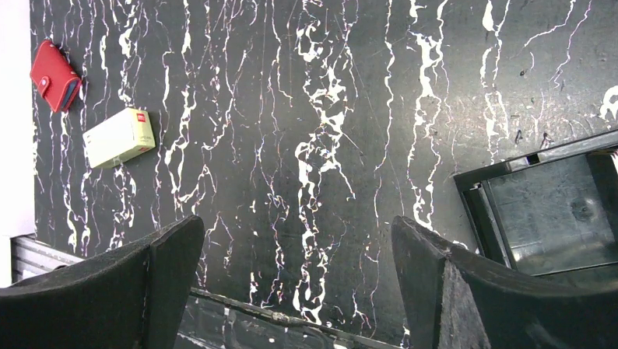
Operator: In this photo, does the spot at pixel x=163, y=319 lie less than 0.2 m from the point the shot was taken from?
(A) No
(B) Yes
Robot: B
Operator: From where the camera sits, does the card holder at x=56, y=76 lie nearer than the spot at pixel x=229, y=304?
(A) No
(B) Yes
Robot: A
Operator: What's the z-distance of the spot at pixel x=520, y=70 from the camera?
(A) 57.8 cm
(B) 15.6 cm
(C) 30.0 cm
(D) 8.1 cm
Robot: C
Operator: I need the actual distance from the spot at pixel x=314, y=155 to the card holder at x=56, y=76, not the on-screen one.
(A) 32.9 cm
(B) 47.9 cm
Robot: B
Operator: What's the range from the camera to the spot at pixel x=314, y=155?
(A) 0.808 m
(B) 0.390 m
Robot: B
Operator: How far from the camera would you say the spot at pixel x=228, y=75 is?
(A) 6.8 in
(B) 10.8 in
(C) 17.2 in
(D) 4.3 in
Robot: C
